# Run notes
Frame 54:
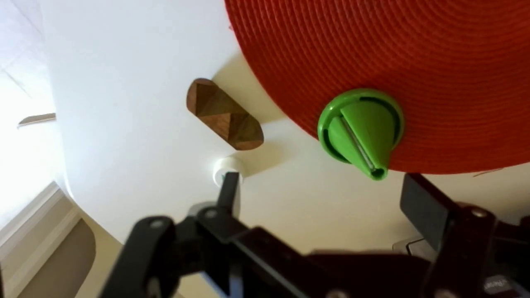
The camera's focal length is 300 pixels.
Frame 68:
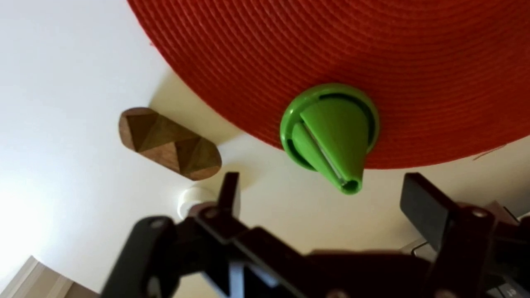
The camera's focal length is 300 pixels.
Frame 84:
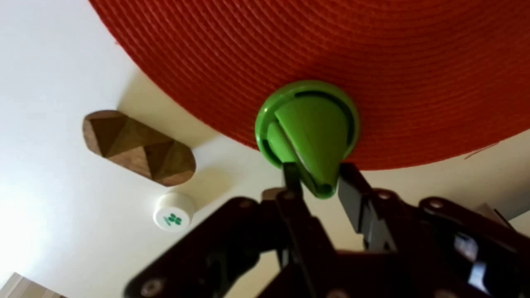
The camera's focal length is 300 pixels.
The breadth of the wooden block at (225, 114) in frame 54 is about 3 cm.
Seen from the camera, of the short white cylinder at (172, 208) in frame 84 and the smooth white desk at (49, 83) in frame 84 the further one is the short white cylinder.
